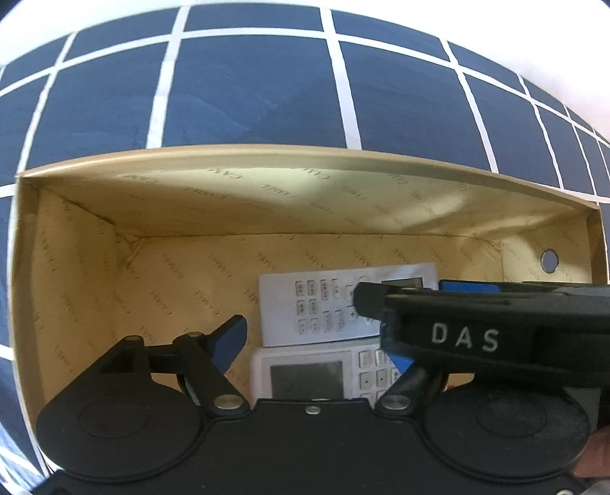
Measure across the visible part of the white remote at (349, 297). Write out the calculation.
Real size ~ 4.2 cm
Endpoints: (347, 269), (352, 338)
Size in pixels = sqrt((352 - 347)**2 + (338 - 269)**2) = 69 px
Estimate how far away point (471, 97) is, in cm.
24.5
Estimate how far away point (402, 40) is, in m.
0.24
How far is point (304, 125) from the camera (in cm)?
20.3
